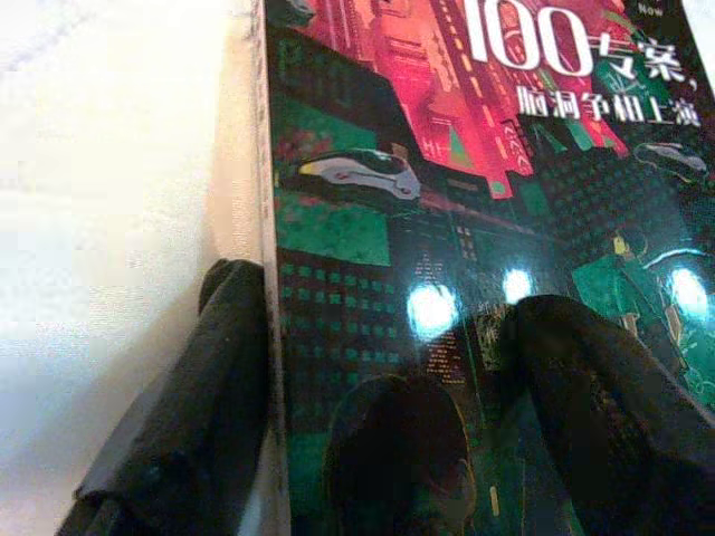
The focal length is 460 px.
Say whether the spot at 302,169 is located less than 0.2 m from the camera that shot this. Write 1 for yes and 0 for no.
1
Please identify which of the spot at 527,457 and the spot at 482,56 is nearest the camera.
spot at 527,457
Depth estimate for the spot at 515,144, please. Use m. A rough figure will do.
0.11
